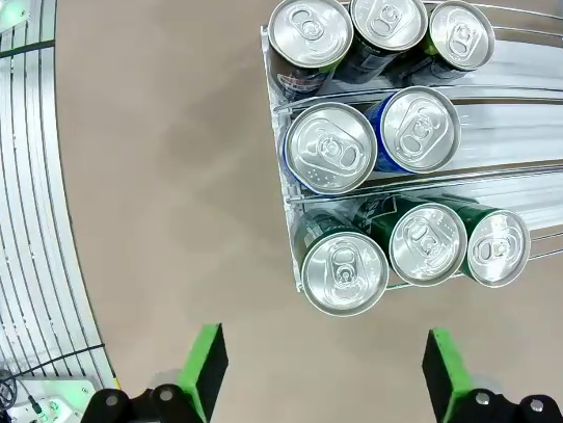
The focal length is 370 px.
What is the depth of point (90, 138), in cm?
31.3
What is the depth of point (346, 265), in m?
0.214
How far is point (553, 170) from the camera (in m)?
0.363
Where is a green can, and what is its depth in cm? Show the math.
Pixel: (343, 265)
Endpoints: (300, 271), (380, 250)
Apparent size = √((380 − 300)² + (271 − 250)²) = 83 px
Physical size ≈ 4.7 cm
Depth = focal length × physical size ÷ apparent size = 370 × 4.7 ÷ 83 = 21.0 cm
